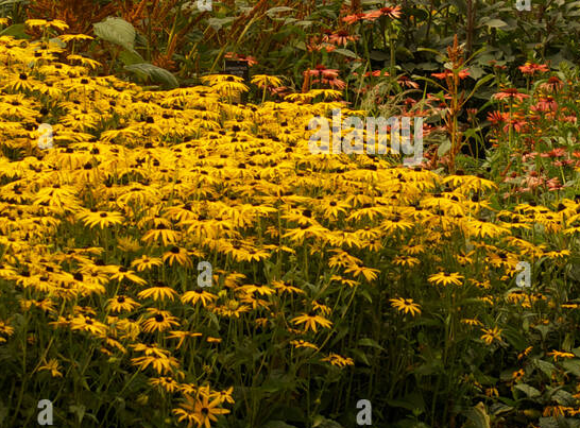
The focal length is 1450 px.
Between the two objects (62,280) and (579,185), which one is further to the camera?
(579,185)

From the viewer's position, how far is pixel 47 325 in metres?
3.78

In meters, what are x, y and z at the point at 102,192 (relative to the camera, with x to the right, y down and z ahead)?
(-0.53, -0.06, 4.15)

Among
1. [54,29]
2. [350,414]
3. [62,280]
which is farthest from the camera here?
[54,29]

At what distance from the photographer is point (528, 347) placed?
4.86m

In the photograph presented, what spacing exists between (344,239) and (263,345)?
22.0 inches

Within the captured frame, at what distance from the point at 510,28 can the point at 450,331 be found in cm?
328

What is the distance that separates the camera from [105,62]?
6.37 metres

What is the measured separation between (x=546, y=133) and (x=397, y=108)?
750 mm

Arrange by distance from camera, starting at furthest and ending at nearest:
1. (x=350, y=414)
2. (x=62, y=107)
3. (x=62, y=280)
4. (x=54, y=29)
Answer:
(x=54, y=29), (x=62, y=107), (x=350, y=414), (x=62, y=280)

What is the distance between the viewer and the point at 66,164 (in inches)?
167

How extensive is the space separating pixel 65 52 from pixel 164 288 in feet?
8.45

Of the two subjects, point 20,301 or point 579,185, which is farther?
point 579,185

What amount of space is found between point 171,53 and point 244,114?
1369 millimetres

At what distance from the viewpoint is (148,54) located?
21.3 feet

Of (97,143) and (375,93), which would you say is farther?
(375,93)

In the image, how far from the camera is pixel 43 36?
6.26 meters

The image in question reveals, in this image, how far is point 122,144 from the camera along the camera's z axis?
15.8 feet

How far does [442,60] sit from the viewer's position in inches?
277

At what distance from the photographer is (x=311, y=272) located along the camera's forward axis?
444cm

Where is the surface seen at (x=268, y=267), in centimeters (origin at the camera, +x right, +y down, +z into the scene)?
(-6, 15, 410)

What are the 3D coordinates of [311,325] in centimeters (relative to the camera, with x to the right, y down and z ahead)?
(6, 30, 397)

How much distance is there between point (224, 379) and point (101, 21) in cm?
223
